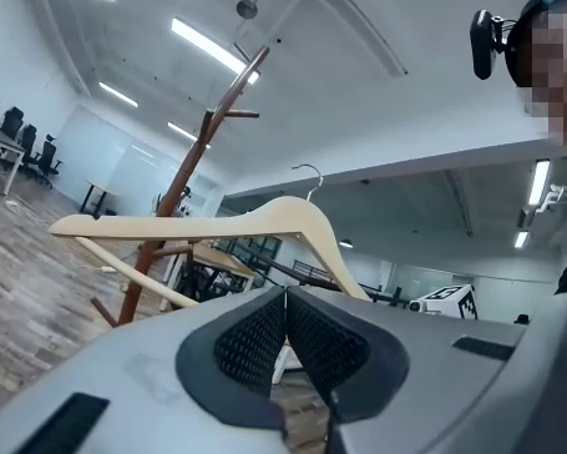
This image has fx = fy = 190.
When you look at this photo, can you tell me which of the two, the spot at pixel (166, 183) or the spot at pixel (283, 40), is positioned farther away from the camera that took it?
the spot at pixel (166, 183)
Please compare the spot at pixel (394, 202) and the spot at pixel (415, 116) and say which is nearer to the camera.
the spot at pixel (415, 116)
What is the distance between the camera and the spot at pixel (381, 247)? A rough figure will do.
19 feet
